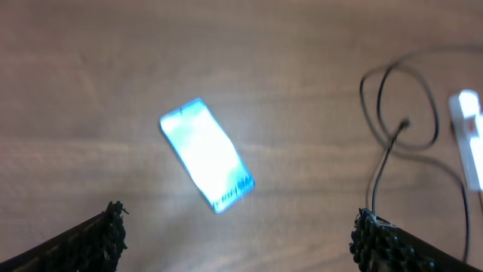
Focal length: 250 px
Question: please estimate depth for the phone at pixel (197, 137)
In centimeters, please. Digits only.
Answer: 36.4

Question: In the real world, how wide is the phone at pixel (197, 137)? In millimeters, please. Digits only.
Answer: 77

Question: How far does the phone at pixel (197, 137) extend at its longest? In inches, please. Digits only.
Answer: 6.4

